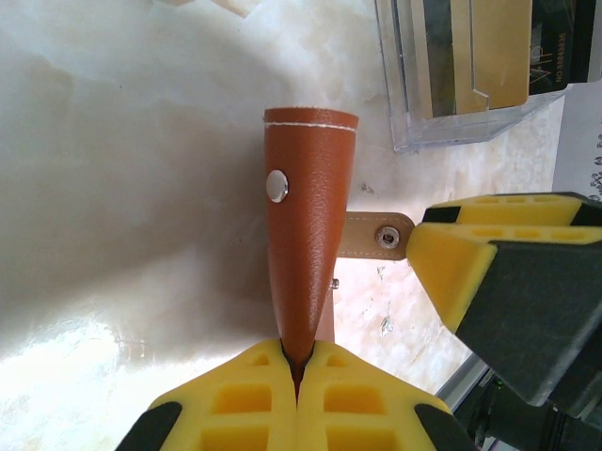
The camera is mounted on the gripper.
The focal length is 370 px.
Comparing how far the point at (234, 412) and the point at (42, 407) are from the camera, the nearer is the point at (234, 412).
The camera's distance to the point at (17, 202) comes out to 9 centimetres.
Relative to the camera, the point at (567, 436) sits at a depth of 35 centimetres.
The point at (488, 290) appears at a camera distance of 12 centimetres.
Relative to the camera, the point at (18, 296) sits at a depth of 10 centimetres.
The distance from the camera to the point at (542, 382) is 12 centimetres.
